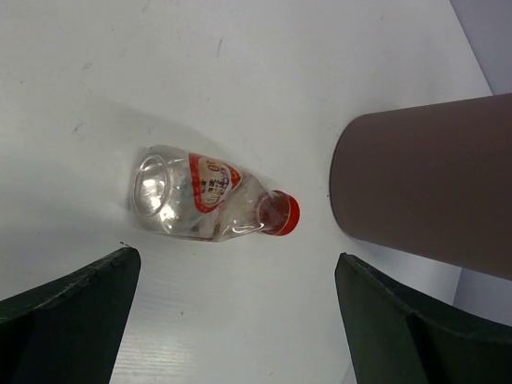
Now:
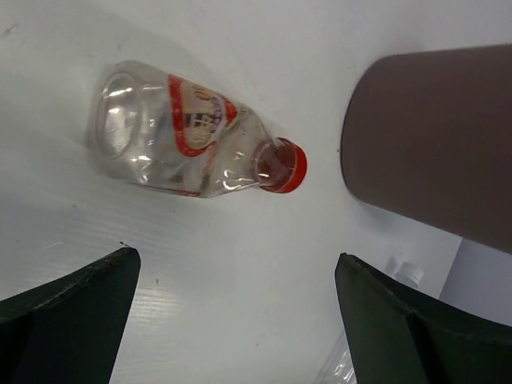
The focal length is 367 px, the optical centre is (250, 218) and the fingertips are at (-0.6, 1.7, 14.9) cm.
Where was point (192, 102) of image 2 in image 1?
[206, 173]
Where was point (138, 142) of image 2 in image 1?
[166, 204]
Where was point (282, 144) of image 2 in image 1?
[277, 195]
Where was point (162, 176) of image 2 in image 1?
[184, 227]
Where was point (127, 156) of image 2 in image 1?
[158, 215]
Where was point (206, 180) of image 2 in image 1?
[217, 229]
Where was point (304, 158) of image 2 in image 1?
[297, 205]
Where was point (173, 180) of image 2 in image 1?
[192, 230]
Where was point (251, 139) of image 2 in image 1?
[252, 194]
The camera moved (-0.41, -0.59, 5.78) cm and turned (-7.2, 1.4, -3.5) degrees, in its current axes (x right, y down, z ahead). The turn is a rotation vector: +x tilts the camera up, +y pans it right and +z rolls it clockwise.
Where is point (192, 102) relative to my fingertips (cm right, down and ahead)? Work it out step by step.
In image 1: (206, 173)
Lens distortion: small
With the camera's turn undone = (206, 173) rotated by (7.2, -1.4, 3.5) degrees = (200, 122)
Parallax in y = 122 - 102 = 20 px
Pixels from centre = 122 - 218 = -96 px
Depth = (focal length * move down - pixels from centre * move ahead) / parallax = (367 * (-0.59) - (-96) * 5.78) / 20 = (-216.53 - (-554.88)) / 20 = 338.35 / 20 = 16.9 cm
Right of the camera = (x - centre x) * depth / focal length = (192 - 250) * 16.9 / 367 = -2.7 cm
Down from the camera = (y - centre y) * depth / focal length = (102 - 218) * 16.9 / 367 = -5.3 cm
From the fingertips = (right, down, depth) - fingertips = (-2.7, -5.3, 16.9) - (-0.6, 1.7, 14.9) = (-2.1, -7.0, 2.0) cm
Between the fingers? no
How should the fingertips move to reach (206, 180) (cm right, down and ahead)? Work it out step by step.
In image 1: (217, 229)
Lens distortion: small
With the camera's turn undone = (217, 229) rotated by (7.2, -1.4, 3.5) degrees = (209, 180)
Parallax in x = 209 - 206 = 3 px, too small to triangulate
Depth ≈ 21.5 cm
Right of the camera = (x - centre x) * depth / focal length = (206 - 250) * 21.5 / 367 = -2.6 cm
Down from the camera = (y - centre y) * depth / focal length = (180 - 218) * 21.5 / 367 = -2.2 cm
From the fingertips = (right, down, depth) - fingertips = (-2.6, -2.2, 21.5) - (-0.6, 1.7, 14.9) = (-2.0, -3.9, 6.6) cm
Between the fingers? no
